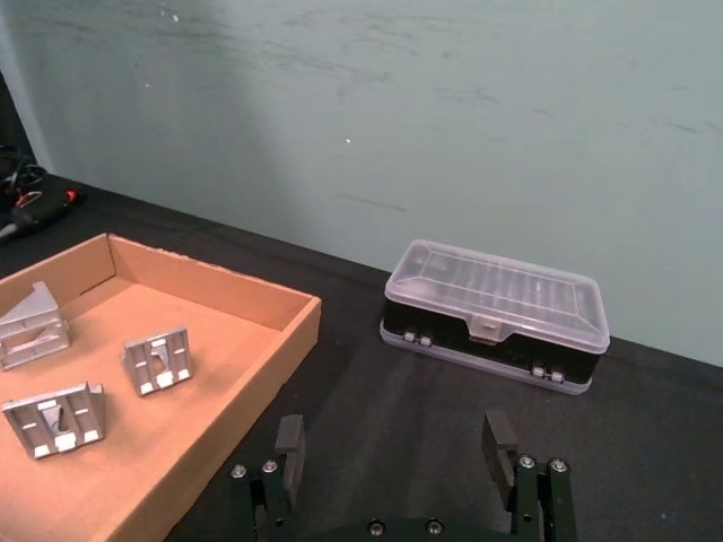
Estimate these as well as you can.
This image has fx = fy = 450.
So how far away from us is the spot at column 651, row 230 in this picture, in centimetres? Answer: 57.3 centimetres.
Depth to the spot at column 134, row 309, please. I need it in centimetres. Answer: 34.8 centimetres.
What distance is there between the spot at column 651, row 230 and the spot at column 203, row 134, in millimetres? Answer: 726 millimetres.
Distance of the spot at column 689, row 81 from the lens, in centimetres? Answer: 49.0 centimetres.
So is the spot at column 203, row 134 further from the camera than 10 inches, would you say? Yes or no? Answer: Yes.
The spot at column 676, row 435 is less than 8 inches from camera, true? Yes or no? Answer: No.
